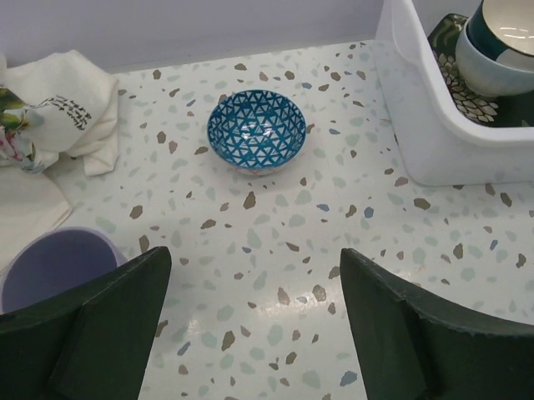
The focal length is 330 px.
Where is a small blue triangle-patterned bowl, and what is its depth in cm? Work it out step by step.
Location: (255, 131)
Endpoints: (207, 130), (306, 130)
Apparent size = 306 - 207 = 99 px
Actual size ~ 11.8 cm
Distance = focal length * actual size / apparent size = 330 * 11.8 / 99 = 39.3 cm
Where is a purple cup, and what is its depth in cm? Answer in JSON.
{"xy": [54, 267], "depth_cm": 27.3}
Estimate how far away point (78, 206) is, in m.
0.40
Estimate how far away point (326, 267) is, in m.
0.38
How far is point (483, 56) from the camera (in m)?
0.36
